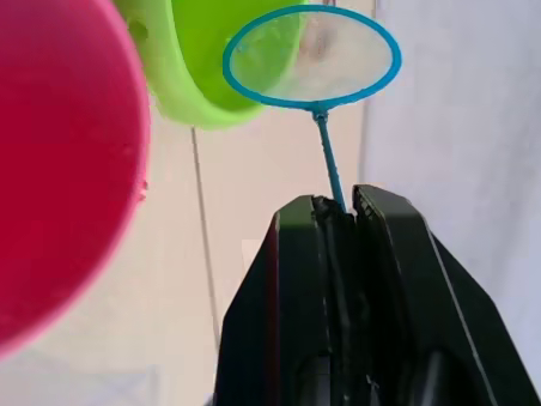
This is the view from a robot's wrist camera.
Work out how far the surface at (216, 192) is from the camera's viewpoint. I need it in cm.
34.9 centimeters

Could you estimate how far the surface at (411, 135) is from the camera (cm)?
64.9 centimeters

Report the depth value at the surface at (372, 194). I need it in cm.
8.1 centimeters

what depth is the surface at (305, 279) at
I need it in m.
0.063 meters

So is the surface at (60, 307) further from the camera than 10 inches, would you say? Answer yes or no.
No

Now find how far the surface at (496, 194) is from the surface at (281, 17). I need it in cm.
54.3 centimeters

